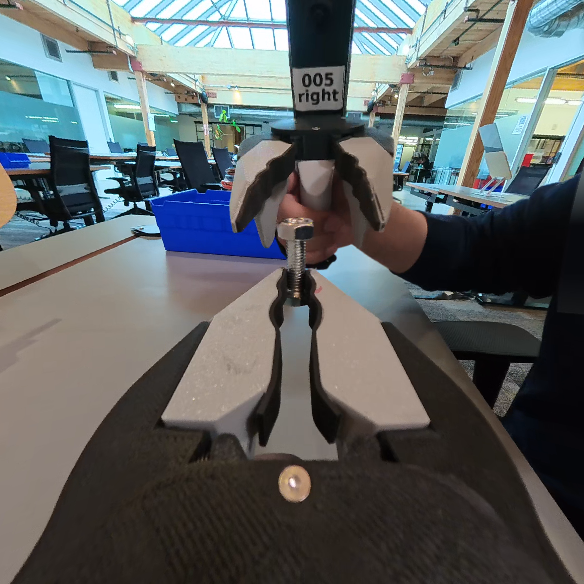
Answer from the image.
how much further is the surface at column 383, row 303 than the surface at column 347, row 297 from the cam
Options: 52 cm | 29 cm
29 cm
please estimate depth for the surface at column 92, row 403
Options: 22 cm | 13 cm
22 cm
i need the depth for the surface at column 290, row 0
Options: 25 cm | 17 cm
17 cm
